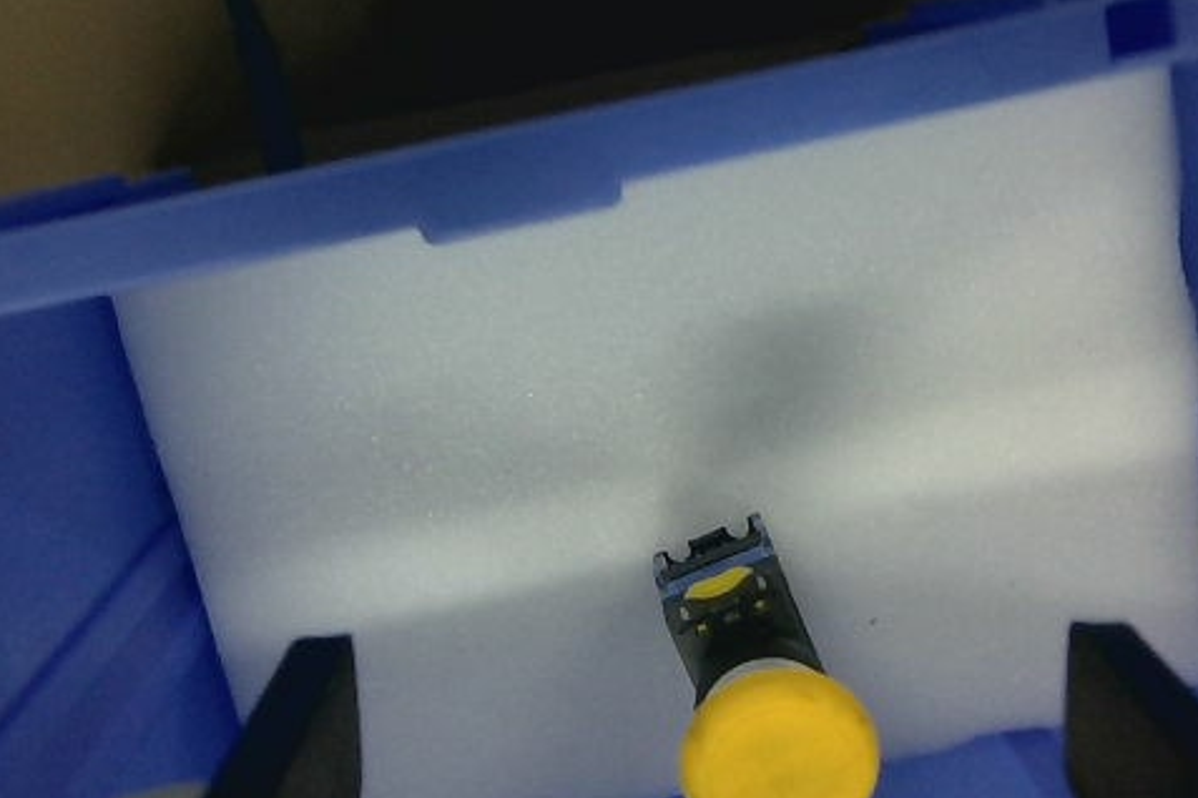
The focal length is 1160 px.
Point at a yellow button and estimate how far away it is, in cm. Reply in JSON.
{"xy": [782, 744], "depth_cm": 23.0}
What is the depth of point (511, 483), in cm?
29.7
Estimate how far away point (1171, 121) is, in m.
0.291
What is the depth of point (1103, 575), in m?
0.307
